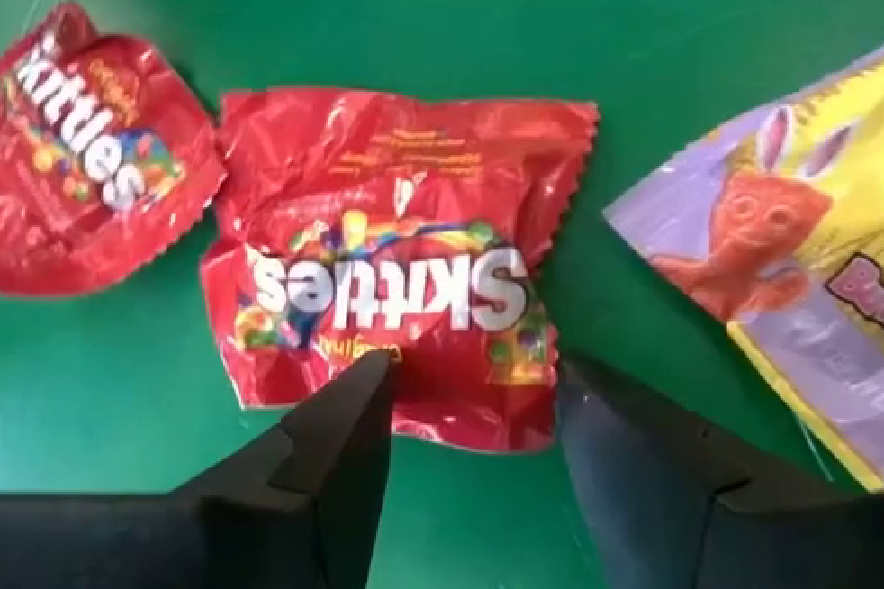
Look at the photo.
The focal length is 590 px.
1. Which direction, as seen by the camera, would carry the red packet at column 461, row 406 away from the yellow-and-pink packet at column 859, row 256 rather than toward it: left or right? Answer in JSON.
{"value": "left"}
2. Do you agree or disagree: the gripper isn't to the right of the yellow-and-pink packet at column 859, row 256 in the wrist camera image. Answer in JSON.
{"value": "agree"}
